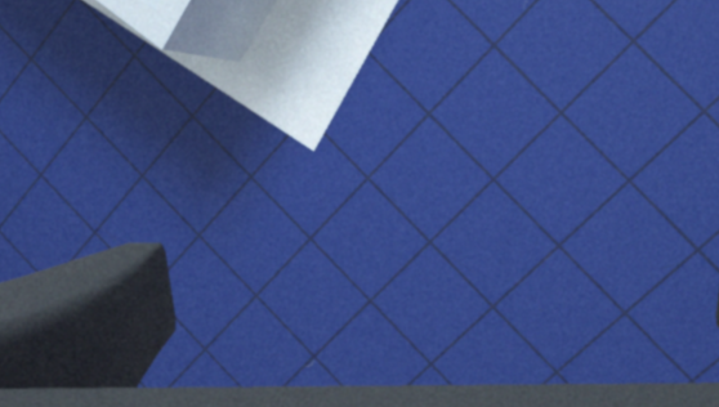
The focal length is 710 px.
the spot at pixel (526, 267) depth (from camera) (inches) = 8.7
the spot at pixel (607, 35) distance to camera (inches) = 8.1
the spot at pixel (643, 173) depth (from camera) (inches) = 8.2
